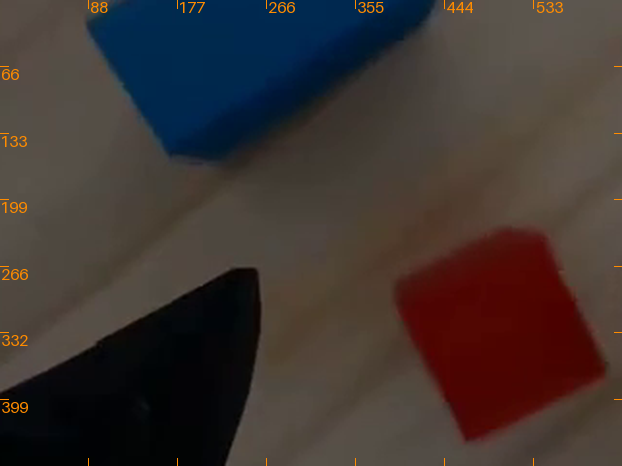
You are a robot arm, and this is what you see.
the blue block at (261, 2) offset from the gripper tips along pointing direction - 2.3 centimeters
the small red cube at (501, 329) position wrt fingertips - 0.9 centimeters right; 0.7 centimeters down; 0.1 centimeters forward
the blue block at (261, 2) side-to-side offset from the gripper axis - 3.4 centimeters left
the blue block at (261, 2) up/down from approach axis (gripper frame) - 4.9 centimeters up
